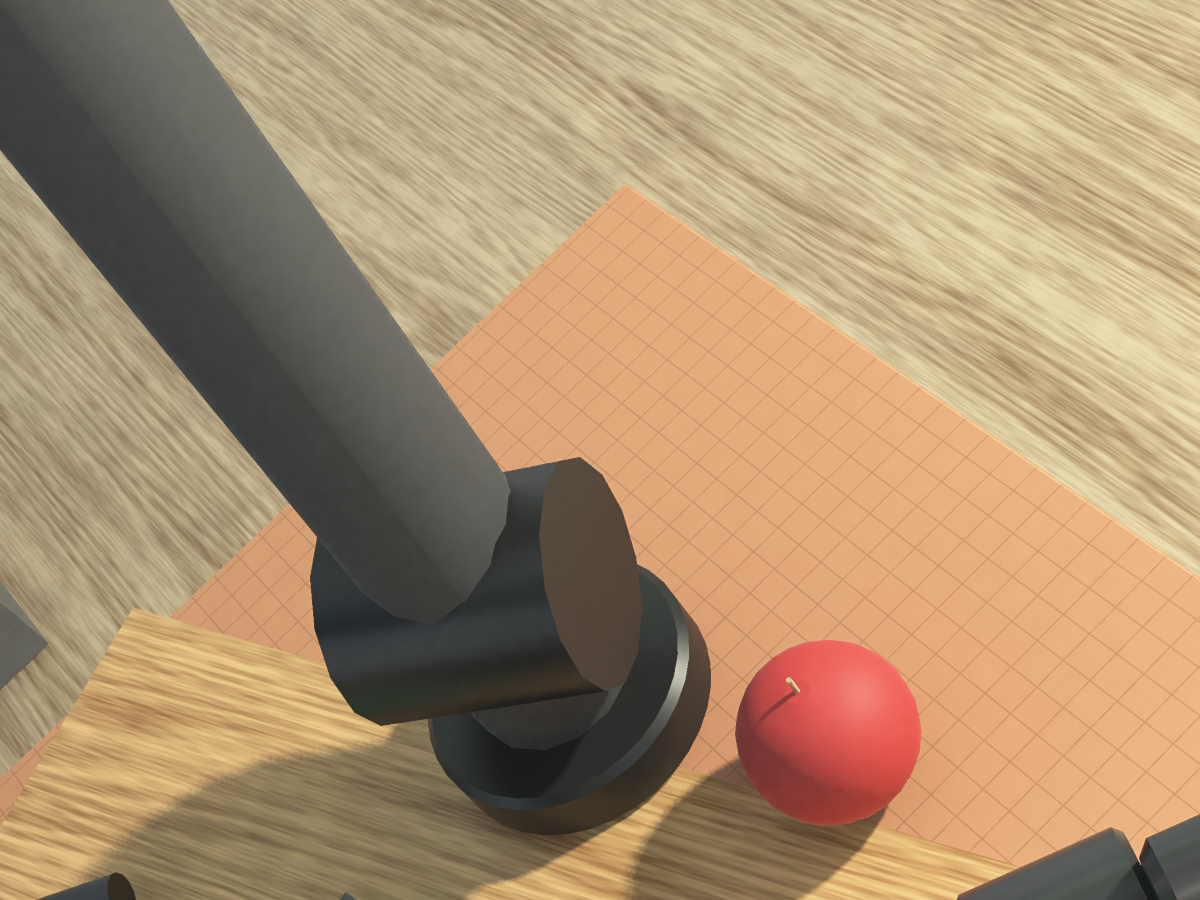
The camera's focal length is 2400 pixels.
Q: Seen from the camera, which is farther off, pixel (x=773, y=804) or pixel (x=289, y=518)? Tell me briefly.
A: Pixel (x=289, y=518) is further.
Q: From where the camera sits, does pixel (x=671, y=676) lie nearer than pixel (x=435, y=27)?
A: Yes.
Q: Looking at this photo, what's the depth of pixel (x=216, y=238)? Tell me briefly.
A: 0.90 m, roughly.
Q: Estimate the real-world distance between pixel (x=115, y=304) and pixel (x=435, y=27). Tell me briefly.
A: Close to 0.45 m.
